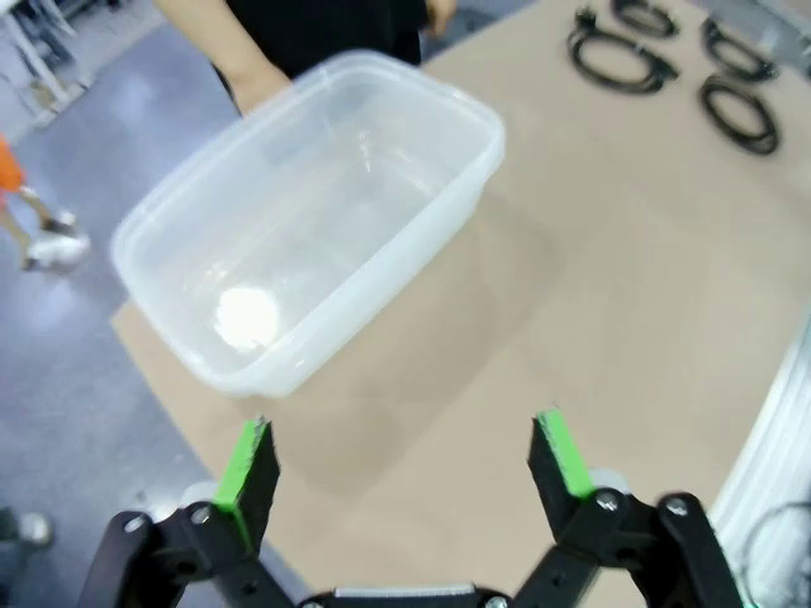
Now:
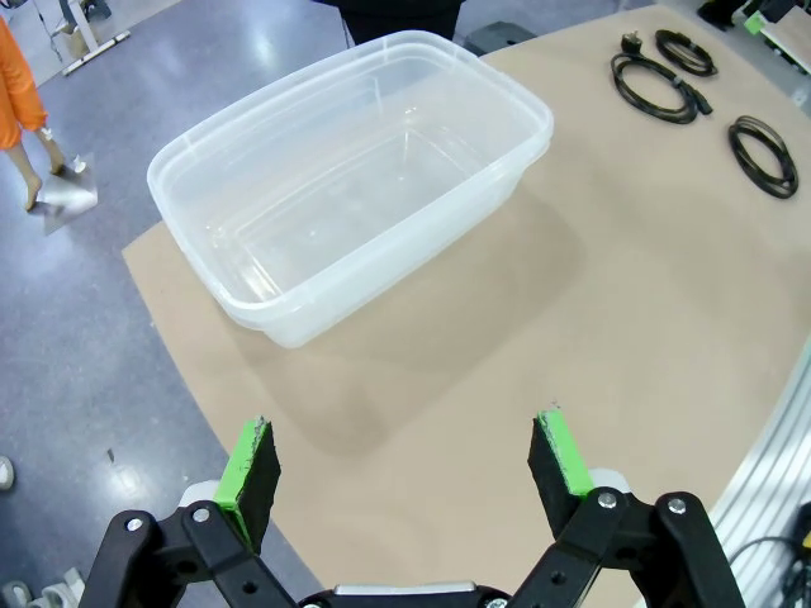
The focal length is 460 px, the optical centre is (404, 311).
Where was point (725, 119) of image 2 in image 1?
[694, 80]
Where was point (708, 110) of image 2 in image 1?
[676, 74]
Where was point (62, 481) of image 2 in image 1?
[99, 529]
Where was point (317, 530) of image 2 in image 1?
[329, 566]
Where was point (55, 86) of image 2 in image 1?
[29, 141]
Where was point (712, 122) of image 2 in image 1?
[681, 85]
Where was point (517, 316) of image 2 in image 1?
[496, 331]
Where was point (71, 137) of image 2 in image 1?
[53, 191]
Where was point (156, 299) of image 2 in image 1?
[148, 364]
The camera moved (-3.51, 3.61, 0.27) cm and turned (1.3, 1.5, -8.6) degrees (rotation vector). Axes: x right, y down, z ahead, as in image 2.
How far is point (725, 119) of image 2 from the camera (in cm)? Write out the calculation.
In image 1: (694, 80)
Lens distortion: too large to triangulate
Depth ~ 59.2 cm
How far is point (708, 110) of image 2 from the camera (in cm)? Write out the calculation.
In image 1: (676, 74)
Lens distortion: too large to triangulate
Depth ~ 58.1 cm
